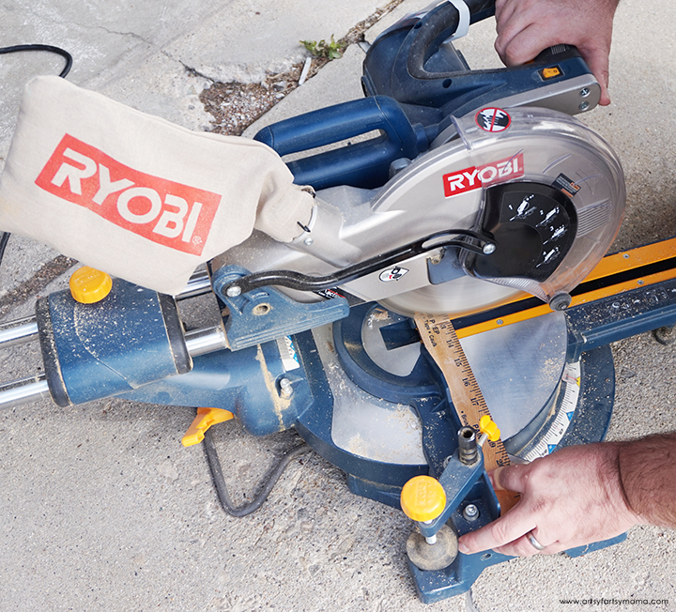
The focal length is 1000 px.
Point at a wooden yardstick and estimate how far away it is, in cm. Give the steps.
Position in the image: (462, 390)
Endpoints: (428, 314), (513, 506)
Apparent size = sqrt((513 - 428)^2 + (506 - 314)^2) = 210 px
Actual size ≈ 23.4 cm
Depth = focal length * actual size / apparent size = 1000 * 23.4 / 210 = 111.4 cm
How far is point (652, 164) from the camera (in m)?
1.47
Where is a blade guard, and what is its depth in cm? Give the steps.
Position in the image: (544, 200)
Endpoints: (527, 108), (560, 307)
Apparent size = sqrt((560 - 527)^2 + (307 - 108)^2) = 202 px
Actual size ≈ 20.5 cm
Depth = focal length * actual size / apparent size = 1000 * 20.5 / 202 = 101.5 cm
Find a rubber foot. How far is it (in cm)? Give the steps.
Position in the image: (433, 551)
Endpoints: (407, 554), (456, 544)
Apparent size = sqrt((456 - 407)^2 + (554 - 544)^2) = 50 px
Actual size ≈ 5.3 cm
Depth = focal length * actual size / apparent size = 1000 * 5.3 / 50 = 106.0 cm
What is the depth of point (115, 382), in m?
1.00
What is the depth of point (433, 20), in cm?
111.4
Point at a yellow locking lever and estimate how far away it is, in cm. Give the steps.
Position in the image: (205, 424)
Endpoints: (181, 442), (228, 410)
Apparent size = sqrt((228 - 181)^2 + (442 - 410)^2) = 57 px
Actual size ≈ 6.5 cm
Depth = focal length * actual size / apparent size = 1000 * 6.5 / 57 = 114.0 cm
